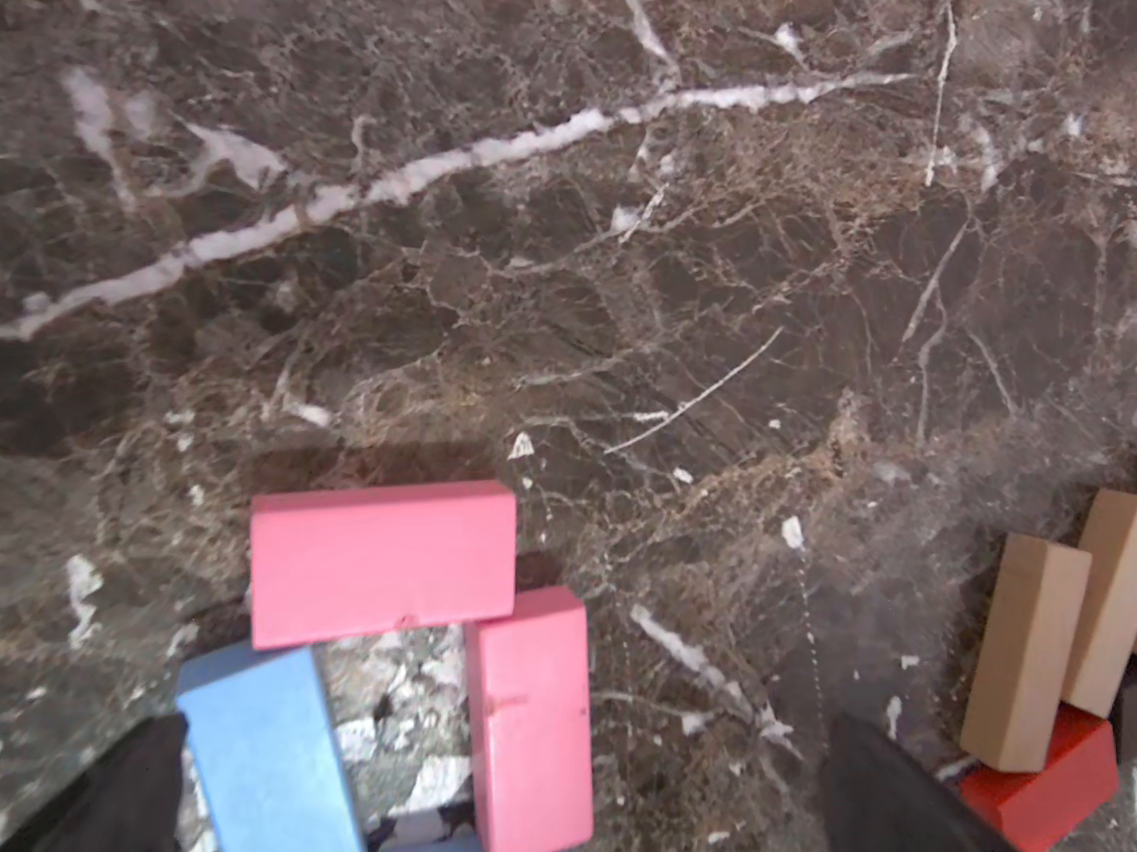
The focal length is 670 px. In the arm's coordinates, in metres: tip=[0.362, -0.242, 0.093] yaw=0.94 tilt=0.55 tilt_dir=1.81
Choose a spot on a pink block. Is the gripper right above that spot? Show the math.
Pink block: pixel (370, 560)
Where the gripper would land: (407, 599)
Gap right in the picture ≈ -0.008 m
Gap up in the picture ≈ 0.009 m
Picture right, in the arm's axes = (cos(yaw), sin(yaw)) = (cos(0.94), sin(0.94)) = (0.590, 0.808)
Picture up, in the arm's axes = (-sin(yaw), cos(yaw)) = (-0.808, 0.590)
Move = gap right × picture right + gap up × picture up = -0.008 × (0.590, 0.808) + 0.009 × (-0.808, 0.590) = (-0.012, -0.001) m
Goal = tip + move = (0.362, -0.242) + (-0.012, -0.001) = (0.350, -0.243) m
Distance to move = √((-0.012)² + (-0.001)²) = 0.012 m
Lined up (within 0.02 m)? 0.012 < 0.02, so yes
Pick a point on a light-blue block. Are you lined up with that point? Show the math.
Light-blue block: pixel (251, 697)
Where the gripper would land: (407, 599)
Gap right in the picture ≈ -0.033 m
Gap up in the picture ≈ -0.017 m
Picture right, in the arm's axes = (cos(yaw), sin(yaw)) = (cos(0.94), sin(0.94)) = (0.590, 0.808)
Picture up, in the arm's axes = (-sin(yaw), cos(yaw)) = (-0.808, 0.590)
Move = gap right × picture right + gap up × picture up = -0.033 × (0.590, 0.808) + (-0.017) × (-0.808, 0.590) = (-0.006, -0.037) m
Goal = tip + move = (0.362, -0.242) + (-0.006, -0.037) = (0.356, -0.279) m
Distance to move = √((-0.006)² + (-0.037)²) = 0.037 m
Lined up (within 0.02 m)? 0.037 ≥ 0.02, so no
